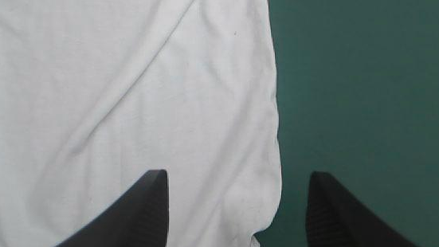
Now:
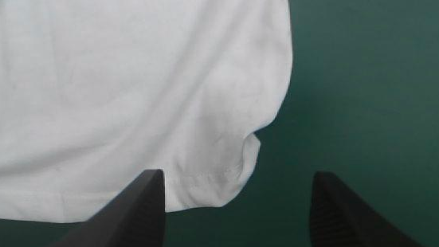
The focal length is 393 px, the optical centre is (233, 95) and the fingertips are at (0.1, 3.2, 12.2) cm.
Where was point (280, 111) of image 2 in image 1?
[274, 219]
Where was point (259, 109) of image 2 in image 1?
[261, 216]
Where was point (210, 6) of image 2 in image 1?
[229, 147]
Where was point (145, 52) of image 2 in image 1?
[184, 177]
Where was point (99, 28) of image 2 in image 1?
[155, 159]
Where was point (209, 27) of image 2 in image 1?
[228, 160]
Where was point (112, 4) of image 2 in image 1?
[164, 143]
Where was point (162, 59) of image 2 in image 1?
[196, 182]
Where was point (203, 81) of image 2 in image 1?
[222, 198]
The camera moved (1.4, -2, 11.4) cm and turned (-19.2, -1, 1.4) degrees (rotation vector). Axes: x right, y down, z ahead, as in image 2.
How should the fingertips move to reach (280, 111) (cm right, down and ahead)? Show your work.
Match in image 1: (274, 219)
Lens distortion: small
Corrected for the turn = (274, 219) rotated by (19.2, 1, -1.4) degrees = (280, 82)
Shift in y = 82 - 111 = -29 px
Pixels from centre = 82 - 95 = -13 px
Depth = (focal length * move down - pixels from centre * move ahead) / shift = (393 * (-2) - (-13) * 11.4) / (-29) = (-786 - (-148.2)) / (-29) = -637.8 / (-29) = 22.0 cm
Right of the camera = (x - centre x) * depth / focal length = (280 - 233) * 22.0 / 393 = 2.6 cm
Down from the camera = (y - centre y) * depth / focal length = (111 - 95) * 22.0 / 393 = 0.9 cm
From the fingertips = (right, down, depth) - fingertips = (2.6, 0.9, 22.0) - (0.1, 3.2, 12.2) = (2.5, -2.3, 9.8) cm
Between the fingers? no
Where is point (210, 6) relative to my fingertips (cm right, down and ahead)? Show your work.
Match in image 1: (229, 147)
Lens distortion: small, but the point shifts too little to triangulate reliably
Depth by eye: about 21.6 cm
Right of the camera = (x - centre x) * depth / focal length = (210 - 233) * 21.6 / 393 = -1.3 cm
Down from the camera = (y - centre y) * depth / focal length = (6 - 95) * 21.6 / 393 = -4.9 cm
From the fingertips = (right, down, depth) - fingertips = (-1.3, -4.9, 21.6) - (0.1, 3.2, 12.2) = (-1.4, -8.1, 9.4) cm
Between the fingers? no
